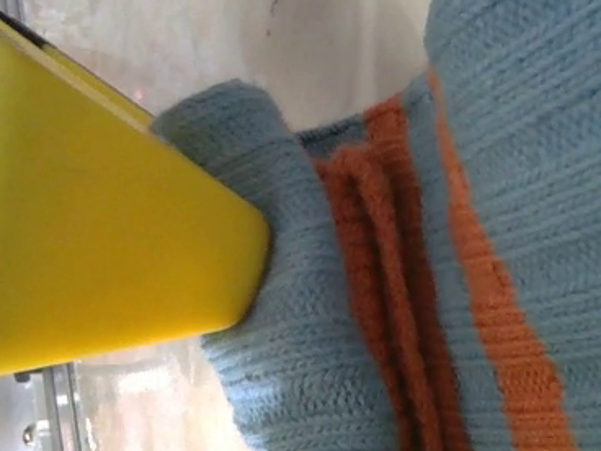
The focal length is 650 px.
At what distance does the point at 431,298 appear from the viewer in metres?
0.093

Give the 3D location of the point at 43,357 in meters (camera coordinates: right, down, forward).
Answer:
(-0.027, 0.014, 0.068)

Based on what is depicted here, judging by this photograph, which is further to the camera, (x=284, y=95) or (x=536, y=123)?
(x=284, y=95)

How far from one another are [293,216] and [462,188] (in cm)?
2.3

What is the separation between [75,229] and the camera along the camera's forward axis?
67 millimetres

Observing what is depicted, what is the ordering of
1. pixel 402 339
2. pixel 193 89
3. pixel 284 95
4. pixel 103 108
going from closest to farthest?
pixel 103 108
pixel 402 339
pixel 284 95
pixel 193 89

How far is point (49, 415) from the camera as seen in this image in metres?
0.322

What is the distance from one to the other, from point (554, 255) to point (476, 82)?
23 mm

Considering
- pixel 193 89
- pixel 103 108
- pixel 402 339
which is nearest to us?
pixel 103 108

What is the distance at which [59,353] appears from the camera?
68 millimetres

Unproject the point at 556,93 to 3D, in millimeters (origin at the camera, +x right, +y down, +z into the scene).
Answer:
(28, -14, 70)

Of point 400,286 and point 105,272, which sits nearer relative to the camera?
point 105,272

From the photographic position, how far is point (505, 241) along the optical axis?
78 mm

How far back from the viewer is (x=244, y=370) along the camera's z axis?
84 mm

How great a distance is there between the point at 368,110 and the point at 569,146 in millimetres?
45

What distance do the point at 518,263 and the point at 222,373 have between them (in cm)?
4.2

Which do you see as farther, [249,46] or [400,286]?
[249,46]

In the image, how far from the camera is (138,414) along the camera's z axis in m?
0.217

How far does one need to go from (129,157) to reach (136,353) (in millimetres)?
164

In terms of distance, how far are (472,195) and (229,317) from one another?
0.035 metres

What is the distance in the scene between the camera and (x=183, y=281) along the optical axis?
7.6cm

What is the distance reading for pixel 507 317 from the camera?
0.259 ft

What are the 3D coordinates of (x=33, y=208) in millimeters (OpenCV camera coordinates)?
(-26, -2, 64)
